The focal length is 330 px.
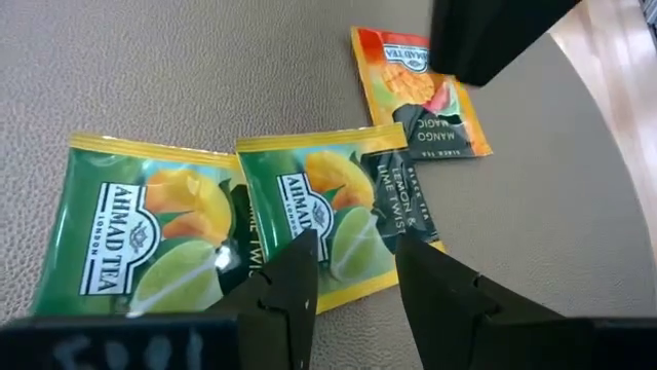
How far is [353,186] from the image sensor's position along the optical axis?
135 millimetres

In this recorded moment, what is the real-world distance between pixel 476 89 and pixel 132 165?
7.10 inches

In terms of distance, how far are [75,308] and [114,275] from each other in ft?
0.04

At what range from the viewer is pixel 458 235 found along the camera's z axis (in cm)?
15.0

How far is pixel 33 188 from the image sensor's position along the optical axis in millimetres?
98

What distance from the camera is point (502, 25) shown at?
92 mm

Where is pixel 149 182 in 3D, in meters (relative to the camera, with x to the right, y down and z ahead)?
(-0.059, -0.002, 0.108)

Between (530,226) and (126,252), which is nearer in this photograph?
(126,252)

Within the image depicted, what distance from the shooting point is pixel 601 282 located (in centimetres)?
17.6

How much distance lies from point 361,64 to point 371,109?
25 mm

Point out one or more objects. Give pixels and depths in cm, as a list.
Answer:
- orange sachet (421, 93): 16.9 cm

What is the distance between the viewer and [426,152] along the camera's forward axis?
15.7 cm

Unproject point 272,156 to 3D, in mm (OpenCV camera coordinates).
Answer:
(-22, -12, 127)

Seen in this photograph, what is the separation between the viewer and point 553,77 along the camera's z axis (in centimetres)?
23.4

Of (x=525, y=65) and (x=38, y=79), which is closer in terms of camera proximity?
(x=38, y=79)

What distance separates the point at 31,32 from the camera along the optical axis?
113 mm

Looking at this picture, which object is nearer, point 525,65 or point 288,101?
point 288,101

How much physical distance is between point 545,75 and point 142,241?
263 mm
